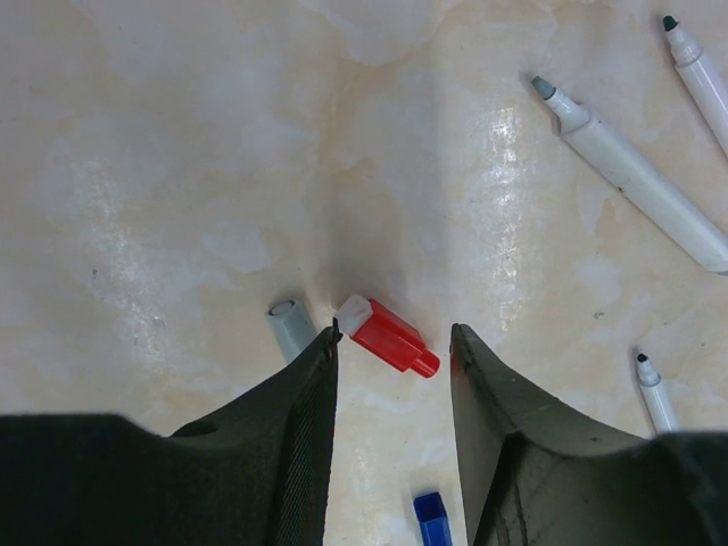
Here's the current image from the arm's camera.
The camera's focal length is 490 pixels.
Query: Next, the distance between the blue cap at column 431, row 518 and the grey cap at column 291, row 329. No need to be exact. Say it as you would aloud.
Result: ten centimetres
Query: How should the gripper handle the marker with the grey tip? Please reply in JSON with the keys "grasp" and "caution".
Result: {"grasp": "close the jaws across the middle of the white barrel", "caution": "keep the uncapped tip from touching other things so it doesn't leave ink"}
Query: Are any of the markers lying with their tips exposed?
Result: Yes, the white ones are.
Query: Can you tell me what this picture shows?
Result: A dark two-jawed gripper is over a red cap-like piece on a glossy beige surface, with uncapped white markers and other small grey and blue pieces scattered around.
Query: How far does the camera sit from the blue cap at column 431, row 518? No need to be exact. Say it as you would aloud.
Result: twenty centimetres
Query: If I'm looking through this camera, how far away is the red pen cap at column 391, row 338? No need to be exact. Say it as you would aloud.
Result: sixteen centimetres
Query: What is the distance between the camera and the surface at column 112, row 389? No need to be exact. Say it as you would aloud.
Result: seventeen centimetres
